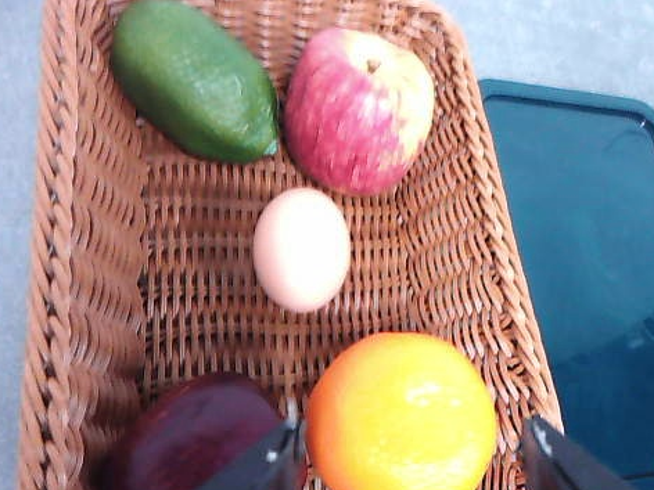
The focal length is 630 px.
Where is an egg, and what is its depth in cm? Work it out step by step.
Pixel: (301, 234)
Opposite edges: (302, 188), (302, 312)
Apparent size = 312 - 188 = 124 px
Real size ≈ 5.6 cm
Depth = focal length * real size / apparent size = 630 * 5.6 / 124 = 28.5 cm
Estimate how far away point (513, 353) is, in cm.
28.2
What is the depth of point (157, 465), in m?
0.20
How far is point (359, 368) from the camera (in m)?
0.24
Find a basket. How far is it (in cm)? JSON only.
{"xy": [147, 301], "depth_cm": 27.9}
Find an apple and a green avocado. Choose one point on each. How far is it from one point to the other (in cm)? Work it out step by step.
Apple: at (360, 103), depth ≈ 27.8 cm
Green avocado: at (187, 75), depth ≈ 27.3 cm
Gap in the image plane ≈ 7.5 cm
Depth gap = 27.8 - 27.3 = 0.5 cm
Straight-line distance = sqrt(gap in the image plane^2 + depth gap^2) = sqrt(7.5^2 + 0.5^2) = 7.5 cm
